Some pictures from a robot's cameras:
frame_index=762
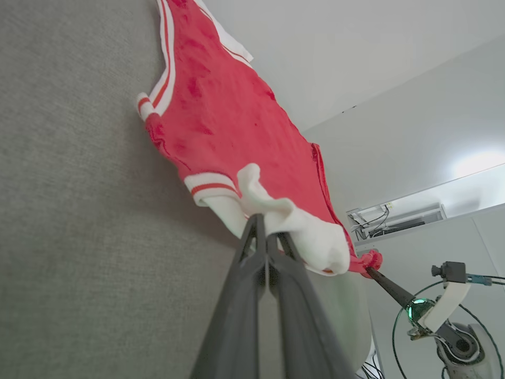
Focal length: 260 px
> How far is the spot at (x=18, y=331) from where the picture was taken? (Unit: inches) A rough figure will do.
5
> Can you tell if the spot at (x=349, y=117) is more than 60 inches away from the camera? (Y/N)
N.
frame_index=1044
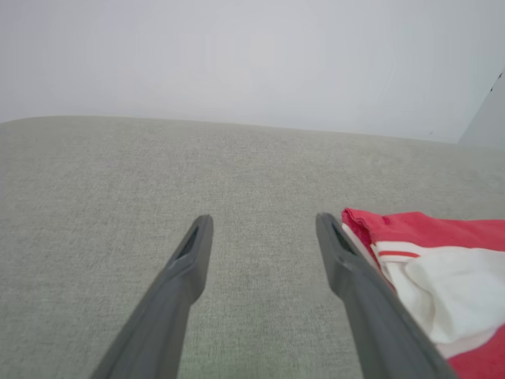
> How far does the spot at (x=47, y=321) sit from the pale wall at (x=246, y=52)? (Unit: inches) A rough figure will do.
20
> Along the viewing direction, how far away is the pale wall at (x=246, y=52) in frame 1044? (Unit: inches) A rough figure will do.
20
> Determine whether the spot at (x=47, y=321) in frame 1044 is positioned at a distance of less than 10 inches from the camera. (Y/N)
Y.
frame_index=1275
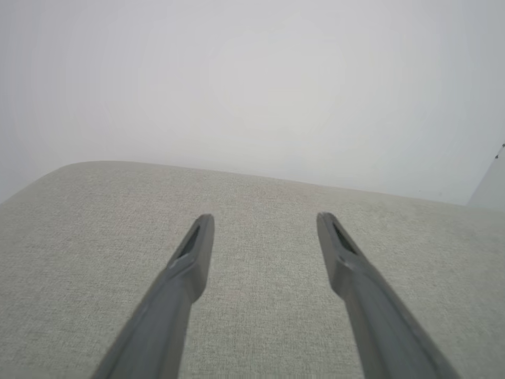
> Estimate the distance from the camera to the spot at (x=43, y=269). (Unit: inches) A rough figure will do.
10
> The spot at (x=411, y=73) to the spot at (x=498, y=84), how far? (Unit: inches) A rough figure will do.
9
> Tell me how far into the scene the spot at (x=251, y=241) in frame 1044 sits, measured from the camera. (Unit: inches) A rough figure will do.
9
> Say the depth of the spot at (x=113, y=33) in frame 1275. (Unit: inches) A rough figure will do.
21
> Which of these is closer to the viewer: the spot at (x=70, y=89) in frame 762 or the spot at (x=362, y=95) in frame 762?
spot at (x=70, y=89) in frame 762
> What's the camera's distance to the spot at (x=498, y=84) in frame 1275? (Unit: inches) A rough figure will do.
23
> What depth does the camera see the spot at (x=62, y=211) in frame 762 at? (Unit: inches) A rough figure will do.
5
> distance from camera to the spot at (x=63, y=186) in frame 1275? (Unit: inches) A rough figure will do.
16
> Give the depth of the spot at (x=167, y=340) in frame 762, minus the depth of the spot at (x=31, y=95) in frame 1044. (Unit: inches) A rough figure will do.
-13
